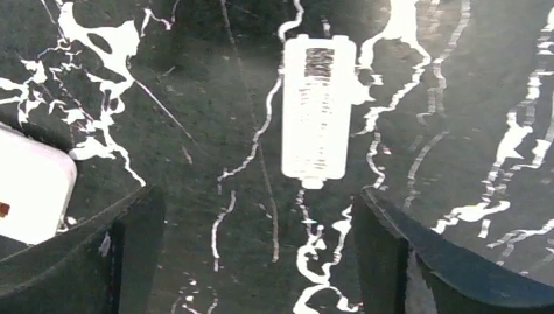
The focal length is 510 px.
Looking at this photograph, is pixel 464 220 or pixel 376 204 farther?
pixel 464 220

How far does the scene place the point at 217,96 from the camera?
0.618 ft

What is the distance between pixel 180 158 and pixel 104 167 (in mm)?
33

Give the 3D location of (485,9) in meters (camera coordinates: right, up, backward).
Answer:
(0.069, 0.048, -0.163)

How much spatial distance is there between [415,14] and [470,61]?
2.8 cm

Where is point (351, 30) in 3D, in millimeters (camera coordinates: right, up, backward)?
(25, 43, -170)

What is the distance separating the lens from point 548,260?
0.238 m

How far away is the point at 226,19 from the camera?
0.169 m

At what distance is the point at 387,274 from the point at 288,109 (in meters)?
0.098

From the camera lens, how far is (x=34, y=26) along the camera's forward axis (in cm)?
17.3

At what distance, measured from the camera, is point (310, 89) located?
0.605 ft

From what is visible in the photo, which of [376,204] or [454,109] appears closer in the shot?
[376,204]

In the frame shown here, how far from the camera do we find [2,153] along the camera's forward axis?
0.190 metres

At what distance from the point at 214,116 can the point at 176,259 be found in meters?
0.087

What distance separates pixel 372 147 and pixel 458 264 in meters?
0.116

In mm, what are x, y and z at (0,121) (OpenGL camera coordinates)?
(-109, 14, -199)

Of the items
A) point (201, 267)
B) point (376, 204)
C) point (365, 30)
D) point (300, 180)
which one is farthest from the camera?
point (201, 267)

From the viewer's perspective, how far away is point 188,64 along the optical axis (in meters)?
0.180

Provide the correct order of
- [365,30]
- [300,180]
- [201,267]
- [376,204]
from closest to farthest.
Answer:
[376,204] < [365,30] < [300,180] < [201,267]

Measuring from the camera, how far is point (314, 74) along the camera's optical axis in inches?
7.10

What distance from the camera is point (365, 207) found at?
0.425 feet

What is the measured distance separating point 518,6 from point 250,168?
11.5cm

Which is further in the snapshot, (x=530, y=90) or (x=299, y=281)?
(x=299, y=281)
